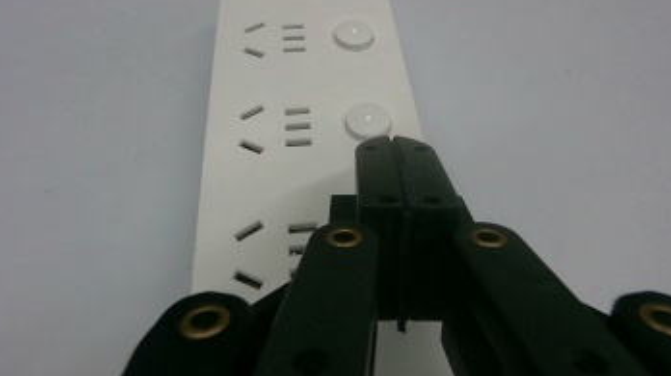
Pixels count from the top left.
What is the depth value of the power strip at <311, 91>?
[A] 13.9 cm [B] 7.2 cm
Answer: [A]
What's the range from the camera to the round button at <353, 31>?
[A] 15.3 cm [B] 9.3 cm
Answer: [A]
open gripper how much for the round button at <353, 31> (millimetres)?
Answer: 14 mm.
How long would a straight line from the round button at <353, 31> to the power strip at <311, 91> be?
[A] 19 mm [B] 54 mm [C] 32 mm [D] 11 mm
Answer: [C]
